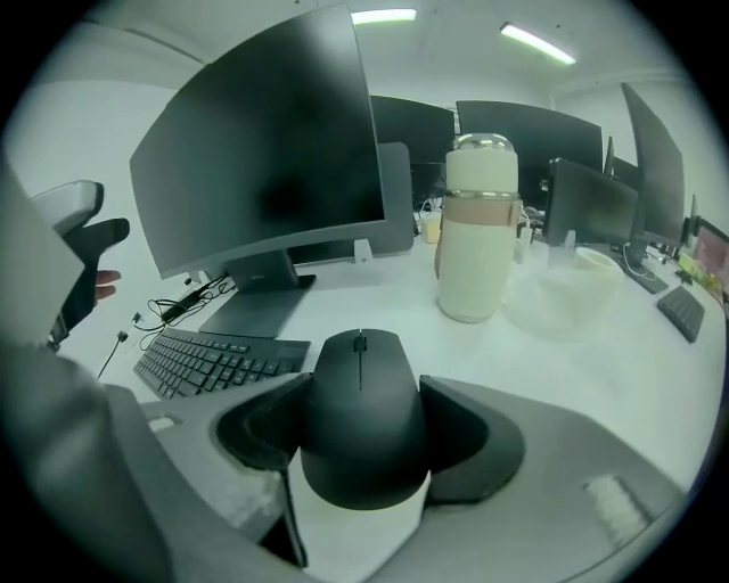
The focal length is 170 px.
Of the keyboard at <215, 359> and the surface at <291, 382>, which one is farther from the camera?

The keyboard at <215, 359> sits farther back.

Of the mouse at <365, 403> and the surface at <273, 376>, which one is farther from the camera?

The surface at <273, 376> sits farther back.

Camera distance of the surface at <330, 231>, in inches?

That's 7.6 inches.

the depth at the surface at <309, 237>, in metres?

Roughly 0.200 metres.

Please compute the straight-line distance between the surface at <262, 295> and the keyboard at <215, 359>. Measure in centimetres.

17.0 centimetres or so.

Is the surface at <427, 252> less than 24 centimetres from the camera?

no

